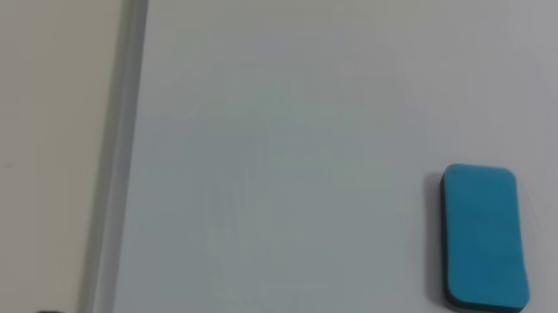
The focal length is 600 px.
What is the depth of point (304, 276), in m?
0.423
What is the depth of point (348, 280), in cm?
42.1
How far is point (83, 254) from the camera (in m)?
0.436
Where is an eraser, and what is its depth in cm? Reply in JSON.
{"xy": [483, 238], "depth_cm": 41.1}
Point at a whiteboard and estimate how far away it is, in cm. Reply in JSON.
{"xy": [281, 175], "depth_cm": 46.0}
